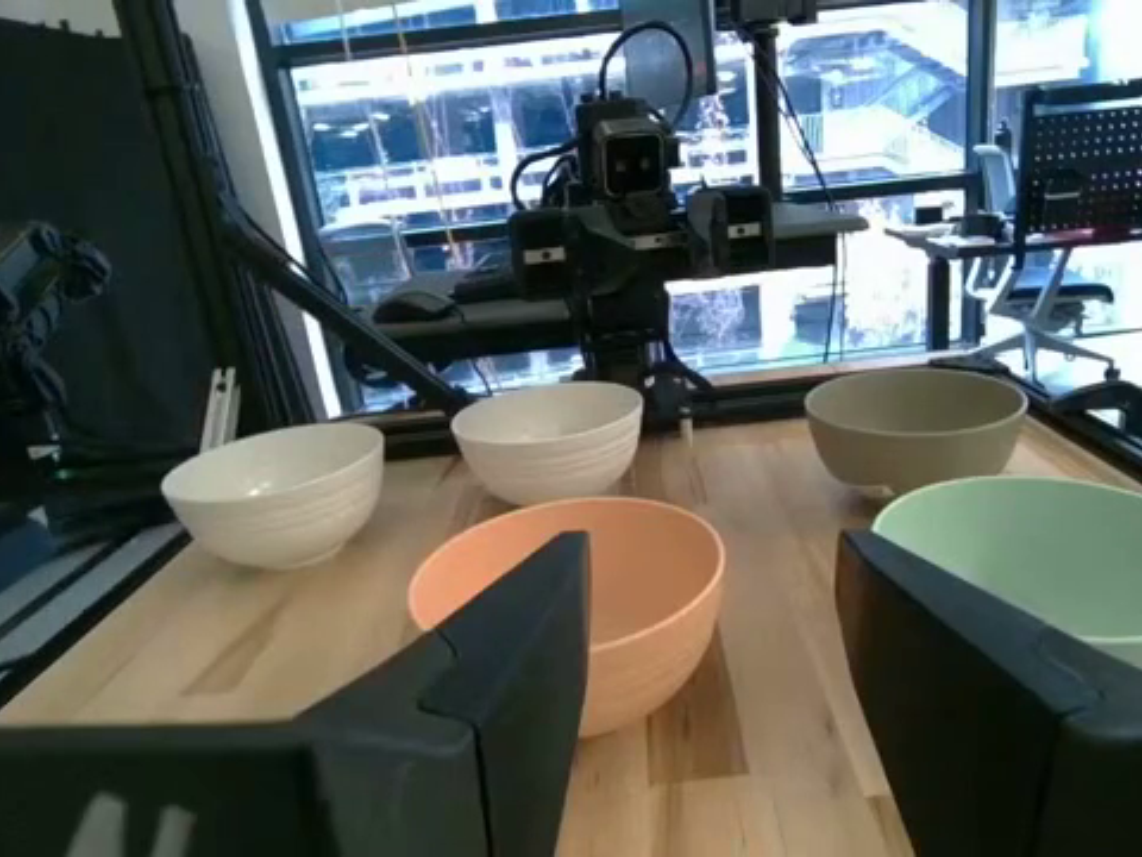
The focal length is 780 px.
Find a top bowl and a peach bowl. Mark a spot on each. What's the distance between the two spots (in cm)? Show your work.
Top bowl: at (907, 415), depth ≈ 61.2 cm
Peach bowl: at (660, 551), depth ≈ 41.5 cm
Gap across the image ≈ 21.2 cm
Depth gap = 61.2 - 41.5 = 19.7 cm
Distance = sqrt(gap across the image^2 + depth gap^2) = sqrt(21.2^2 + 19.7^2) = 28.9 cm
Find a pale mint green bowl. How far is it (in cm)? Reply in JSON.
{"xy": [1076, 548], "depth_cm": 39.2}
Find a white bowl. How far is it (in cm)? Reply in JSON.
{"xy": [272, 496], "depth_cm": 50.2}
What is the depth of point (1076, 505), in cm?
39.6
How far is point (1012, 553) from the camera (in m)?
0.41
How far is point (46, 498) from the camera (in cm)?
77.8
